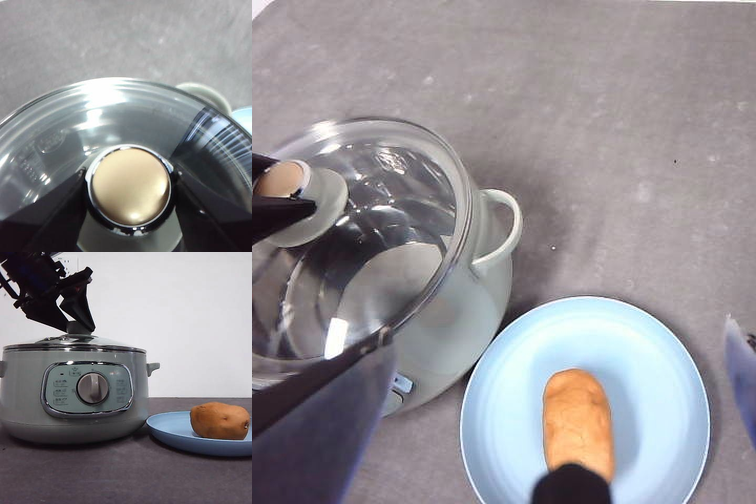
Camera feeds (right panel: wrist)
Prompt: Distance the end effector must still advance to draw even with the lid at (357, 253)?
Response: roughly 34.3 cm

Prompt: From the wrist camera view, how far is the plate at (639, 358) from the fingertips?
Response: roughly 29.7 cm

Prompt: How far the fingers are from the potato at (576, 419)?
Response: roughly 23.2 cm

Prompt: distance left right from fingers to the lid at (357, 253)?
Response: left by 21.3 cm

